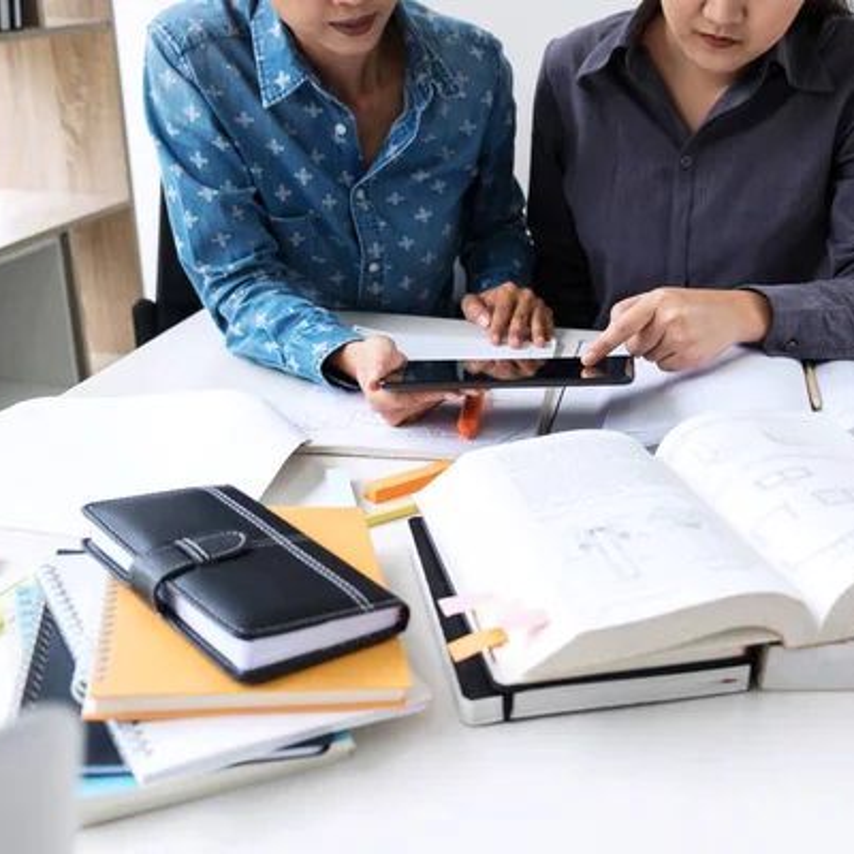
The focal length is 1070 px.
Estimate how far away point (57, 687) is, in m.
0.561
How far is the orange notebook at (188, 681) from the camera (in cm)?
54.2
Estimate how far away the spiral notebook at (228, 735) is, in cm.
51.9
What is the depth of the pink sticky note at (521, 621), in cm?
58.1
